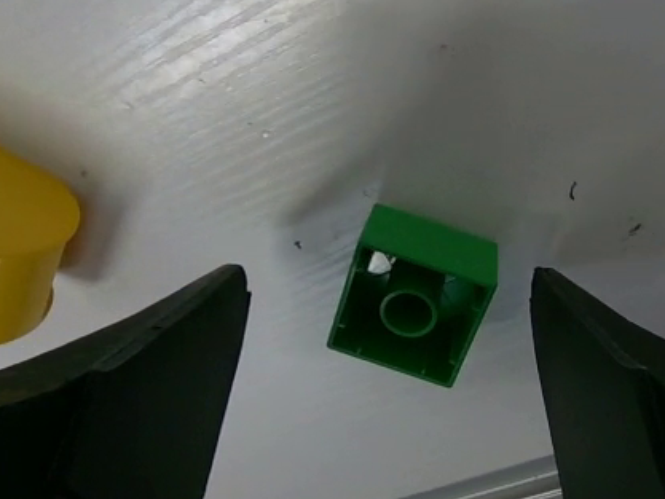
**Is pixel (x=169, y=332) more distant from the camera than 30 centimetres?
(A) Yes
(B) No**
B

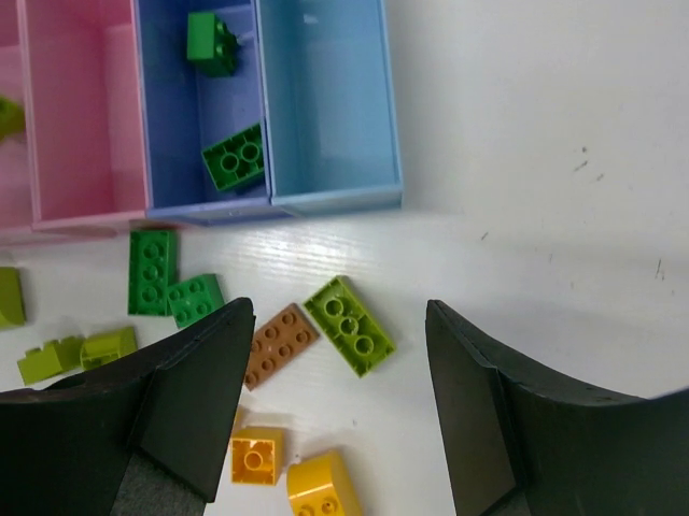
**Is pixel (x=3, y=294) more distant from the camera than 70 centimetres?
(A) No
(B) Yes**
A

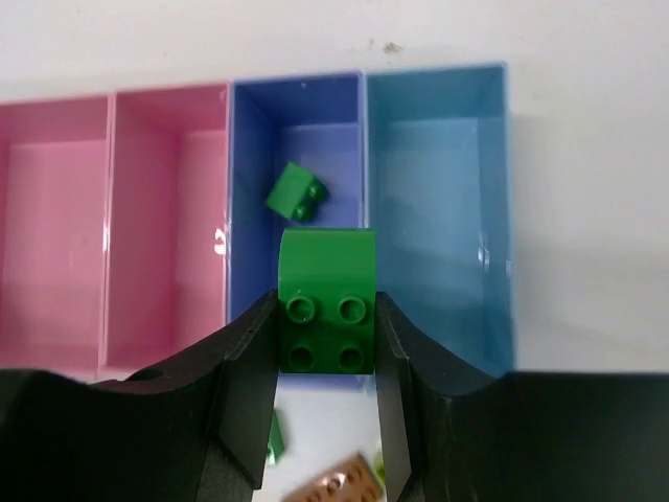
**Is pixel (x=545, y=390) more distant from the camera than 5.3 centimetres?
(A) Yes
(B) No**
B

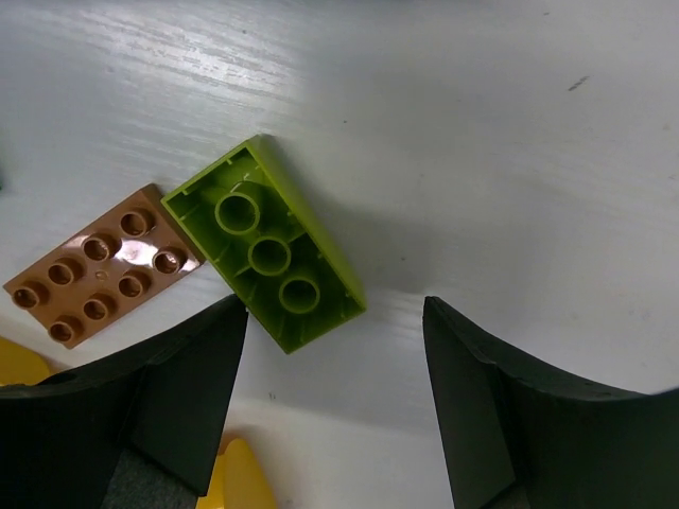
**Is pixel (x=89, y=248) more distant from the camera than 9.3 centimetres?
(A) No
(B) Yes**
B

